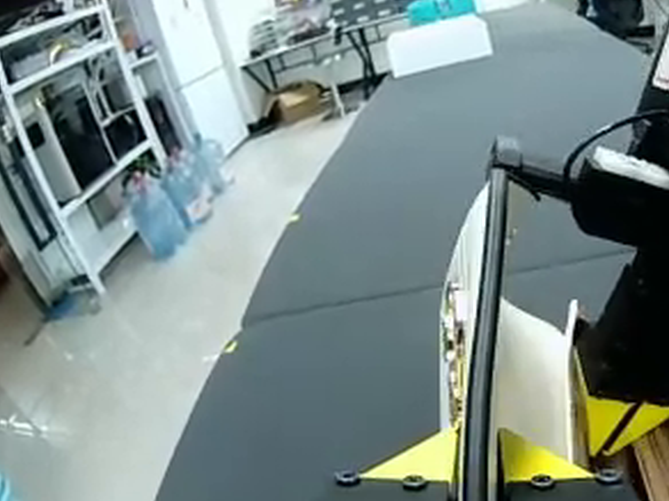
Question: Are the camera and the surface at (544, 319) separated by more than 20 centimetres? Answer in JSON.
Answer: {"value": true}

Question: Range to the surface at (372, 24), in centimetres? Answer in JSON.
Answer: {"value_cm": 464.1}

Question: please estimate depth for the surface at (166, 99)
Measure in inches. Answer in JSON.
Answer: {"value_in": 162.6}

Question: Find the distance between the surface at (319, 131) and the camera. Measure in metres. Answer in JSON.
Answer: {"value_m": 4.504}

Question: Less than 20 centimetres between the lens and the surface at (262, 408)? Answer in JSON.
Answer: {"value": false}

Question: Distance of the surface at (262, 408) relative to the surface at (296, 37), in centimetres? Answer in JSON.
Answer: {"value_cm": 526.1}

